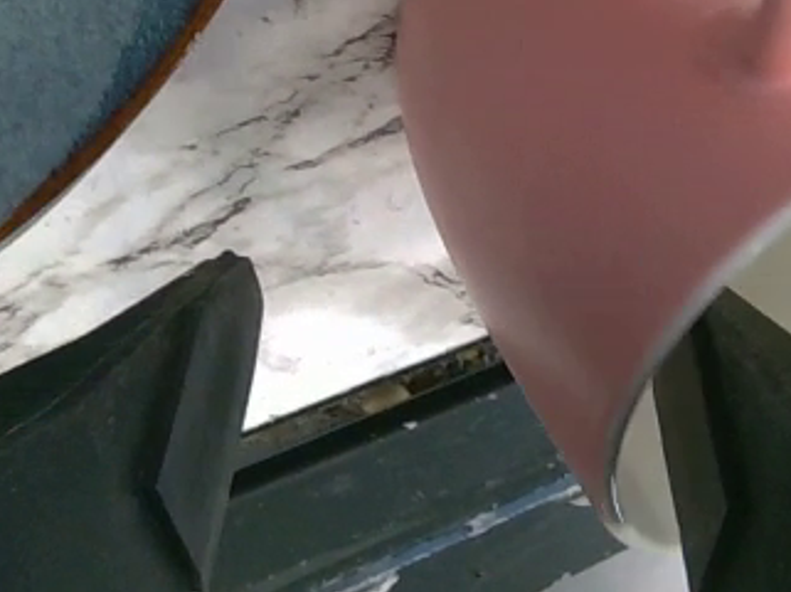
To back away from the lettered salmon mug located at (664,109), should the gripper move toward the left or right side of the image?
Left.
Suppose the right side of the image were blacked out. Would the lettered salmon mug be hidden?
Yes.
